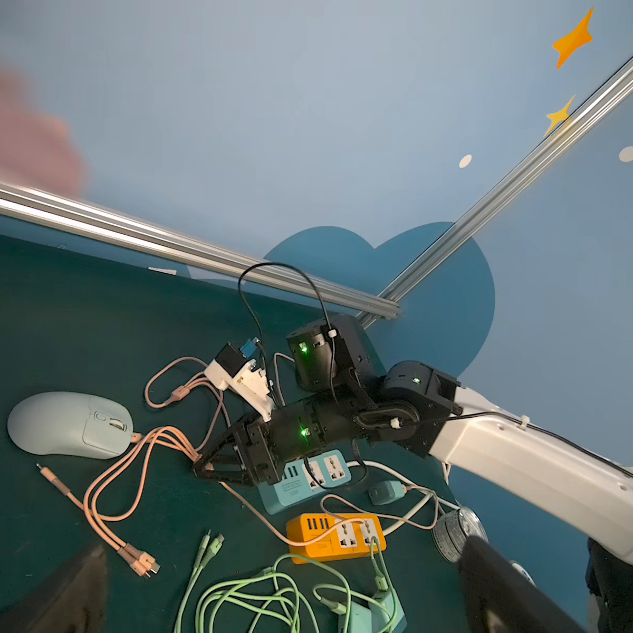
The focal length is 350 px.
(1) How far ahead along the tool axis is the blue power strip at 298,486 from the TCP? [cm] Round it. Use a full sentence.
Solution: Ignoring sideways offset, the blue power strip at 298,486 is ahead of the fingertips along the gripper's pointing direction by 27 cm.
(2) Give the horizontal offset in the image from the fingertips to the orange power strip at 348,544. [cm] Round it. Use a full sentence.
Solution: The TCP must translate sideways to align with the orange power strip at 348,544, by 8 cm to the right.
(3) Could you estimate how far the mouse at 59,423 is from the fingertips of the gripper? [cm] Round it. Use a full sentence.
Solution: The distance separating the mouse at 59,423 from the fingertips is 31 cm.
(4) Checking alignment with the blue power strip at 298,486: does the arm go left or right? Use a full sentence.
Solution: The side of the gripper that the blue power strip at 298,486 is on is the right.
(5) Quick check: fingertips to the orange power strip at 348,544, along the approach axis, how far? [cm] Round it. Use a full sentence.
Solution: The approach-axis offset between the TCP and the orange power strip at 348,544 is 24 cm.
